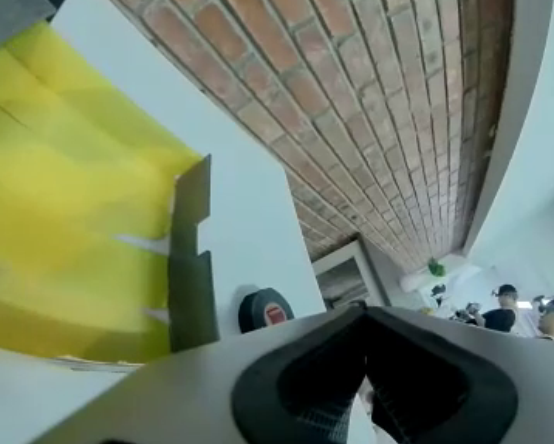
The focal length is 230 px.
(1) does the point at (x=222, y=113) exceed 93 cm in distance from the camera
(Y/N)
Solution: N
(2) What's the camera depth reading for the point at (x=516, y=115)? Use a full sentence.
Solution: From the lens, the point at (x=516, y=115) is about 37.6 cm away.
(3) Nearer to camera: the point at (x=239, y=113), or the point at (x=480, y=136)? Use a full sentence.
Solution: Out of the point at (x=239, y=113) and the point at (x=480, y=136), closest to the camera is the point at (x=239, y=113).
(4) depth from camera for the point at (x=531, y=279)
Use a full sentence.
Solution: The distance between the lens and the point at (x=531, y=279) is 182.0 cm.
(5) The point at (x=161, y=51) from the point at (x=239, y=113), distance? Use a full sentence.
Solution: The distance from the point at (x=161, y=51) to the point at (x=239, y=113) is 17.4 cm.
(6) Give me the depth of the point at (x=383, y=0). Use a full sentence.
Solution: The camera sees the point at (x=383, y=0) at a depth of 26.4 cm.
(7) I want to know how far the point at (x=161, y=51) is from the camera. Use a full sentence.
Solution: Looking through the camera, the point at (x=161, y=51) is about 31.9 cm away.
